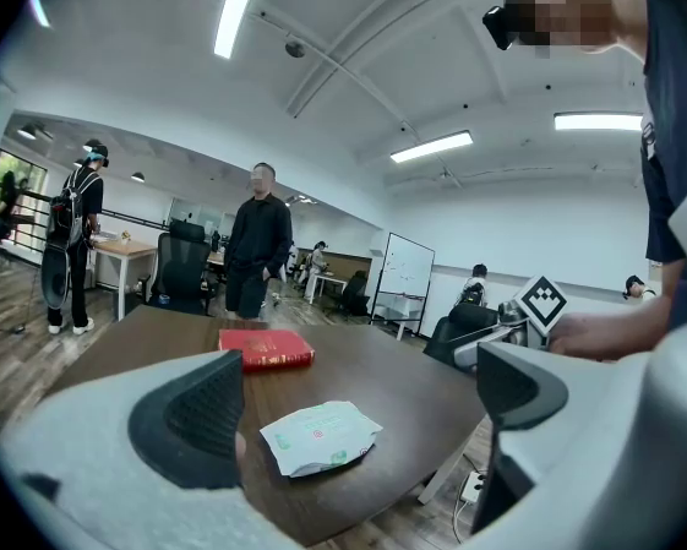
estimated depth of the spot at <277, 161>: 9.2 feet
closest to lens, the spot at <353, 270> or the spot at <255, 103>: the spot at <255, 103>
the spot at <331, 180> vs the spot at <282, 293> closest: the spot at <331, 180>
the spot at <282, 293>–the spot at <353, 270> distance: 6.8 feet
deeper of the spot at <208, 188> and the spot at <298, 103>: the spot at <208, 188>
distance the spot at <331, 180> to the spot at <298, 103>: 5.1 feet
